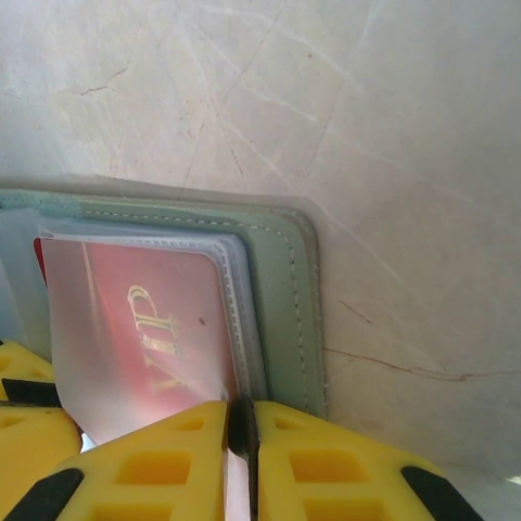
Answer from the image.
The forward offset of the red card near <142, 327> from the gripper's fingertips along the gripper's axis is 0.4in.
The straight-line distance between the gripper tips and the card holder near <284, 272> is 1.5in.
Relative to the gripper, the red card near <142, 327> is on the left.
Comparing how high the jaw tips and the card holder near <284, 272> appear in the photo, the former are lower.
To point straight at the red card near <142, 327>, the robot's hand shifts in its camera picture up.
